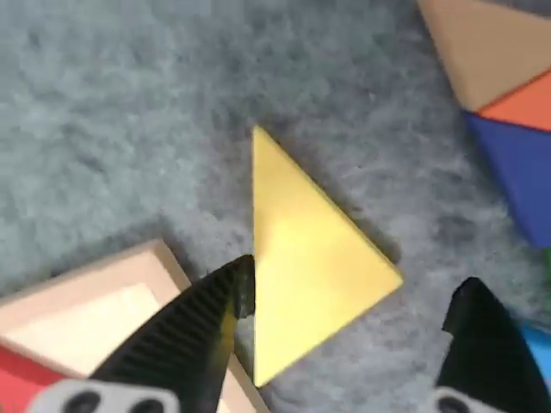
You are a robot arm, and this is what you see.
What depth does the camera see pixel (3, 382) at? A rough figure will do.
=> 0.17 metres
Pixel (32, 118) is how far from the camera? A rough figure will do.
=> 0.12 metres
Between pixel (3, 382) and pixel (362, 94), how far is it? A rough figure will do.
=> 0.19 metres
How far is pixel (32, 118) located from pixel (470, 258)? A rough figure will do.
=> 0.15 metres
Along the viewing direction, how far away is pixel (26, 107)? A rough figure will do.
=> 0.12 metres
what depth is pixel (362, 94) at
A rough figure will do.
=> 0.11 metres
